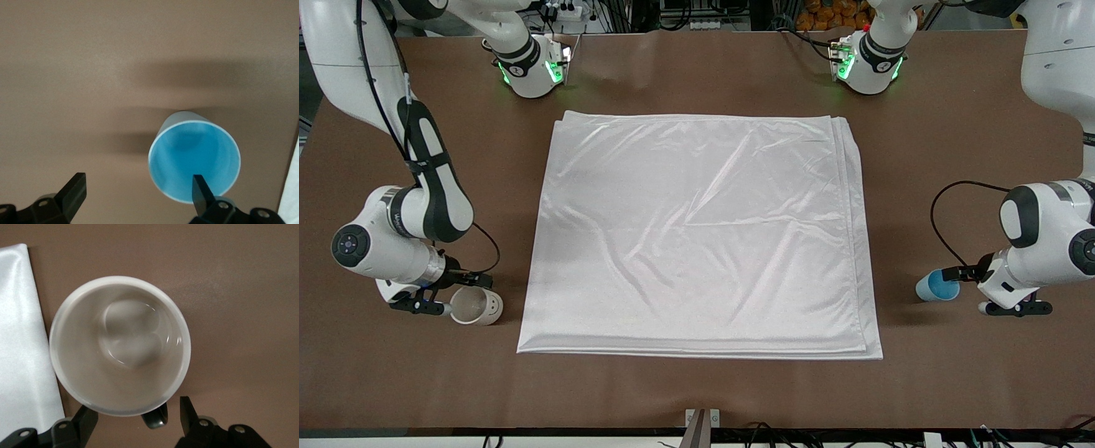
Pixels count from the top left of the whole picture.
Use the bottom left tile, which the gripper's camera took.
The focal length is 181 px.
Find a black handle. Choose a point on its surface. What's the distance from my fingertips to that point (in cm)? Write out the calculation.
Where the fingertips would meet: at (139, 402), depth ~ 16.4 cm
Black handle: at (156, 417), depth ~ 15.8 cm
Ahead = object depth - fingertip depth = 15.8 - 16.4 = -0.6 cm
Right of the fingertips ~ 1.6 cm
Down from the fingertips ~ 1.1 cm
Distance = sqrt(ahead**2 + right**2 + down**2) = sqrt((-0.6)**2 + 1.6**2 + 1.1**2) = 2.0 cm
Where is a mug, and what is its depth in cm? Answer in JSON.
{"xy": [119, 345], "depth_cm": 20.8}
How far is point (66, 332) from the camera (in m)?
0.13
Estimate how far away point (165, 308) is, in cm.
17.8
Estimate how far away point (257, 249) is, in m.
0.19
